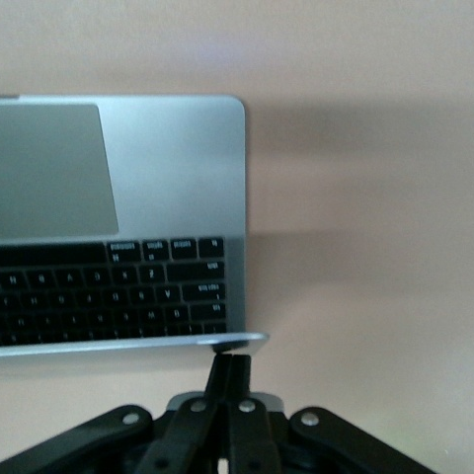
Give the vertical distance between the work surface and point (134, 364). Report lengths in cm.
0.0 cm

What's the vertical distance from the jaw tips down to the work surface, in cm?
12.8 cm

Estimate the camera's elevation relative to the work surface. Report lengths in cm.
24.7 cm

